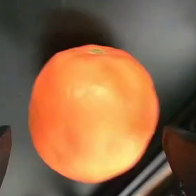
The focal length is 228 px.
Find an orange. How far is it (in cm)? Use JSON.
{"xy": [93, 111], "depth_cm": 10.3}
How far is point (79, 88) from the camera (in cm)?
10.4
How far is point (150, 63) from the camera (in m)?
0.166
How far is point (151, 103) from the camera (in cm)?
11.5
